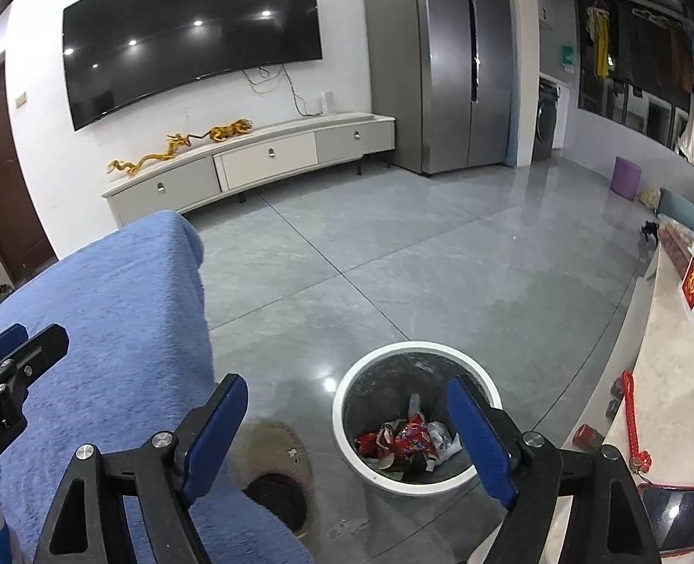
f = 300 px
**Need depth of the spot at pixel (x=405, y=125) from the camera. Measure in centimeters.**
The spot at pixel (x=405, y=125) sits about 179.8 centimeters away.

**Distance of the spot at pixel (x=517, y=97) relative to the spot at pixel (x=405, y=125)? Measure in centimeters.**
Roughly 107.3 centimeters in a straight line.

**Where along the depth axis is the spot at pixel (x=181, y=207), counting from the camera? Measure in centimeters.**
144.3 centimeters, roughly.

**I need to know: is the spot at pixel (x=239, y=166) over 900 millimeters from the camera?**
Yes.

